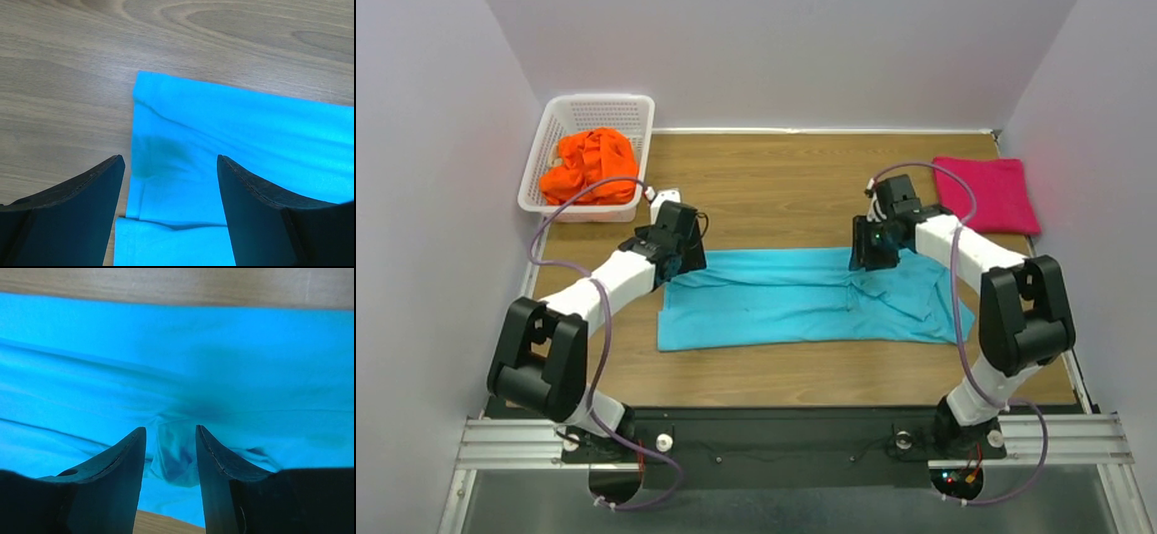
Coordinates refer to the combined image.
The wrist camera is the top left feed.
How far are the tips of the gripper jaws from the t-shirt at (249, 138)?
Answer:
About 3.7 inches from the t-shirt at (249, 138).
